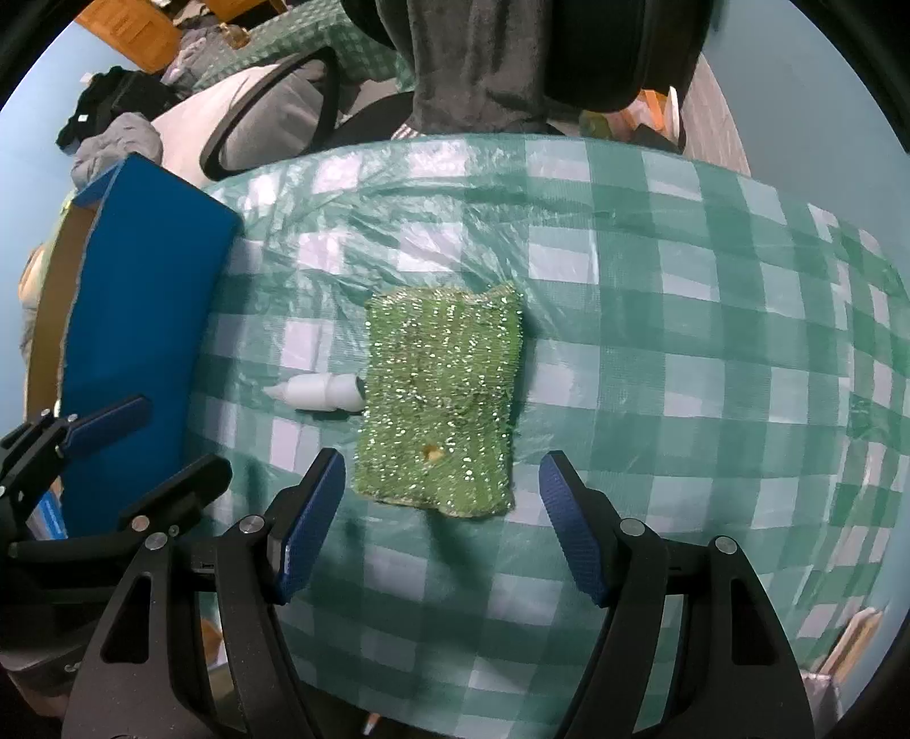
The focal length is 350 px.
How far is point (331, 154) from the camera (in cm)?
20.3
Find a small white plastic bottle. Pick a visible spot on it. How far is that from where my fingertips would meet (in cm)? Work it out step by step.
Where the fingertips would meet: pixel (443, 465), depth ~ 12.9 cm
Small white plastic bottle: pixel (319, 391), depth ~ 16.8 cm
Ahead = object depth - fingertip depth = 16.8 - 12.9 = 3.9 cm
Right of the fingertips ~ -6.1 cm
Down from the fingertips ~ -2.5 cm
Total distance = sqrt(ahead**2 + right**2 + down**2) = sqrt(3.9**2 + (-6.1)**2 + (-2.5)**2) = 7.7 cm
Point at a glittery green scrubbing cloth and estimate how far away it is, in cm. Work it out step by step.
Position in the image: (441, 401)
Edges: (431, 509), (446, 286)
Apparent size = sqrt((446 - 431)**2 + (509 - 286)**2) = 224 px
Physical size ~ 10.7 cm
Distance from the camera = focal length * physical size / apparent size = 350 * 10.7 / 224 = 16.7 cm
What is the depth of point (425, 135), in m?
0.429
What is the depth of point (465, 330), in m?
0.155
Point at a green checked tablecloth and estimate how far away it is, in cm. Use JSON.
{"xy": [653, 340], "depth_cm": 14.5}
